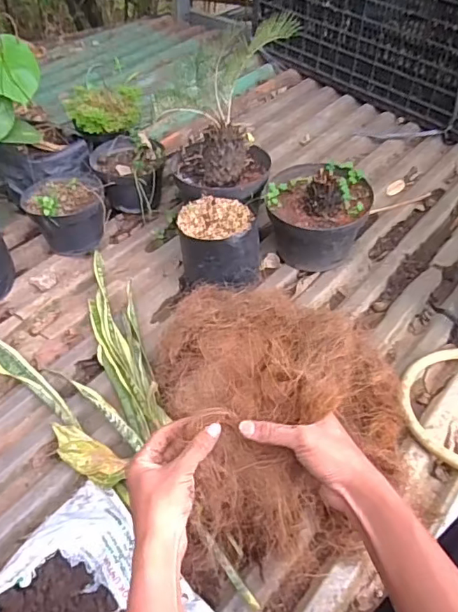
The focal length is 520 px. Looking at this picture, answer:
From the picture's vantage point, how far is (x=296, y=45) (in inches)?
64.56

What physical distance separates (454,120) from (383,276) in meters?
0.61

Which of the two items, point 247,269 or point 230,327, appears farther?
point 247,269

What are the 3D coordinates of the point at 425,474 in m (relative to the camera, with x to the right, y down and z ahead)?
(0.306, 0.262, 0.805)

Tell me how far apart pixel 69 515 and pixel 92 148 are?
0.85 m

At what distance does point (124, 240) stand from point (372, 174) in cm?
67.2

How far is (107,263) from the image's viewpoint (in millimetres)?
1136

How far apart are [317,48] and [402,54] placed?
282 mm

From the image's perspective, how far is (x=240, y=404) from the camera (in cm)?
52.3

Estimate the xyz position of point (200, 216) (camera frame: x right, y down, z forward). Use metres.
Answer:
(-0.055, -0.171, 0.994)

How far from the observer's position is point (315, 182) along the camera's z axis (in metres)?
1.01

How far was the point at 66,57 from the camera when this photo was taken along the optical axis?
1.78 metres

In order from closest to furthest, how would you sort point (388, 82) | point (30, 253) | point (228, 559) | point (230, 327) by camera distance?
point (228, 559)
point (230, 327)
point (30, 253)
point (388, 82)

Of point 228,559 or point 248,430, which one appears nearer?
point 248,430

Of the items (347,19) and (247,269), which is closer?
(247,269)

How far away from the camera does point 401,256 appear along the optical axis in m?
1.14

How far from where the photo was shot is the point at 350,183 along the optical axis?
41.95 inches

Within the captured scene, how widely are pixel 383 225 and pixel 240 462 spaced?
2.772 feet

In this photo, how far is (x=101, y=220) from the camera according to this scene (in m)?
1.10

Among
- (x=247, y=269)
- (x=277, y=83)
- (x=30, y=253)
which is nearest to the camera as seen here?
(x=247, y=269)

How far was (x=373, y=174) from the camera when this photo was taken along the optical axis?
4.499 ft

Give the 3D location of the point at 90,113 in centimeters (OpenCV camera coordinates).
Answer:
(-32.0, -44.5, 119.4)

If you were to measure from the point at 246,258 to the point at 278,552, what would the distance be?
0.51 metres
